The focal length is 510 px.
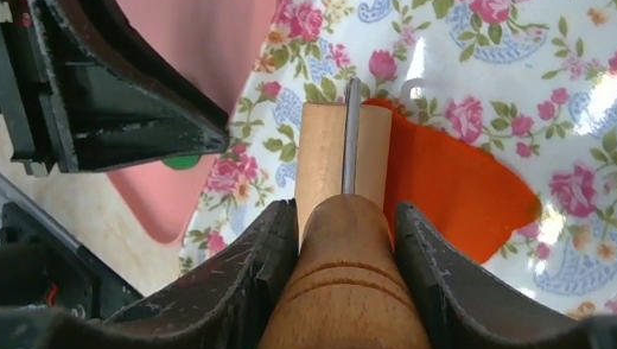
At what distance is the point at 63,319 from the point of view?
37mm

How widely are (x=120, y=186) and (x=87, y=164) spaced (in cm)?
13.8

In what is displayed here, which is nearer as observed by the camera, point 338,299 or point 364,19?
point 338,299

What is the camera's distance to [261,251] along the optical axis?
105mm

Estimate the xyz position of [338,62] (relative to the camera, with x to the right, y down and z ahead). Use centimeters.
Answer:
(1.6, -5.8, 26.0)

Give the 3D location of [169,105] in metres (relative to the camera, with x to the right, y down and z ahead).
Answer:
(-0.073, -0.037, 0.277)

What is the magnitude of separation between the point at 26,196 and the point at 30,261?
94mm

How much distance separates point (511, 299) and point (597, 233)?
13.8cm

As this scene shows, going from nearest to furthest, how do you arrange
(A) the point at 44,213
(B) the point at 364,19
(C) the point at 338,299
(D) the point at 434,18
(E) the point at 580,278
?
(C) the point at 338,299 → (E) the point at 580,278 → (D) the point at 434,18 → (B) the point at 364,19 → (A) the point at 44,213

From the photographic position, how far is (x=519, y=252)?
0.689 feet

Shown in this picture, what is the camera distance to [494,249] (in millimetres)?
217

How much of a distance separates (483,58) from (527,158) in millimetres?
45

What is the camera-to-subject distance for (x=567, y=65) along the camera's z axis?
18.5 cm

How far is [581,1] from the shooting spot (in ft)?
0.585

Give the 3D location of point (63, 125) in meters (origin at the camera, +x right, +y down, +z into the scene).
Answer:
(-0.120, -0.025, 0.265)

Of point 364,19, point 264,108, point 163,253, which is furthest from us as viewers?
point 163,253

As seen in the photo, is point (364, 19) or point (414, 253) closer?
point (414, 253)

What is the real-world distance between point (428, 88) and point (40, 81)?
0.183m

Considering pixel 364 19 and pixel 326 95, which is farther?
pixel 326 95

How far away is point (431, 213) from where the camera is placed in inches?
9.19

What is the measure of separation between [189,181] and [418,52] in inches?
7.77

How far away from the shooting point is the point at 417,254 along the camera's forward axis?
3.98 inches

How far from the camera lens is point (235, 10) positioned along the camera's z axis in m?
0.310
